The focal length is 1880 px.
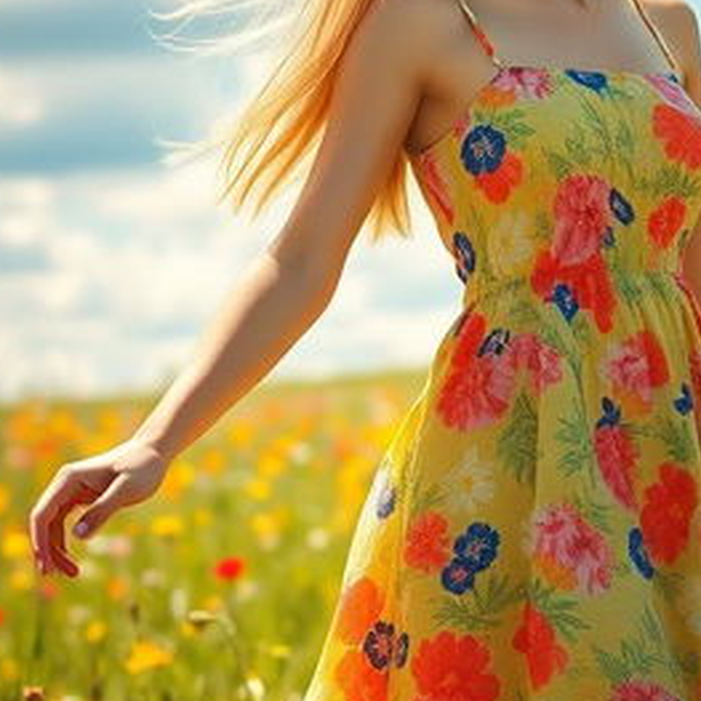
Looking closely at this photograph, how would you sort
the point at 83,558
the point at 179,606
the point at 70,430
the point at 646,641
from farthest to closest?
the point at 70,430
the point at 83,558
the point at 179,606
the point at 646,641

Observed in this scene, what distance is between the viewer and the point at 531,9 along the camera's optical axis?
293 cm

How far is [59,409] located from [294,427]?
202cm

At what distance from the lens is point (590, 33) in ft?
9.69

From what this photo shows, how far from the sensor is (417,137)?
2879mm

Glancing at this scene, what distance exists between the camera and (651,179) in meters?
2.79

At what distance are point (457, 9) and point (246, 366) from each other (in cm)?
64

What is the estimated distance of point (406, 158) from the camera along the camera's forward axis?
291cm

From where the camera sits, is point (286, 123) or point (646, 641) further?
point (286, 123)

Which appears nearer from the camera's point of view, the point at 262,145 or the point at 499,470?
the point at 499,470

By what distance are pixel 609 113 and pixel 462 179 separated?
244 millimetres

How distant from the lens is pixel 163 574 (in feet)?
20.3

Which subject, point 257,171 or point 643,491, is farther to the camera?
point 257,171

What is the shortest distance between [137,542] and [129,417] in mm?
3038

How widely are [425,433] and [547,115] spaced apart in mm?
497

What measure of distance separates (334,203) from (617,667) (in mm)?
805

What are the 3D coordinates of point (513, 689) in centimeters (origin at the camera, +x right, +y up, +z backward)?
(22, -45, -255)

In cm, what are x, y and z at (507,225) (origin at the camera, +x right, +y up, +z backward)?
(23, 18, -272)

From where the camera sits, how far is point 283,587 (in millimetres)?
5756

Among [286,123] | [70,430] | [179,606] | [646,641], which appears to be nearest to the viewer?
[646,641]

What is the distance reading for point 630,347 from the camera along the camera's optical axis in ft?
8.85

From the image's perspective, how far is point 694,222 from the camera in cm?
292

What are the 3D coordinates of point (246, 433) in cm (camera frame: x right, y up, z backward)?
(-50, -40, -925)
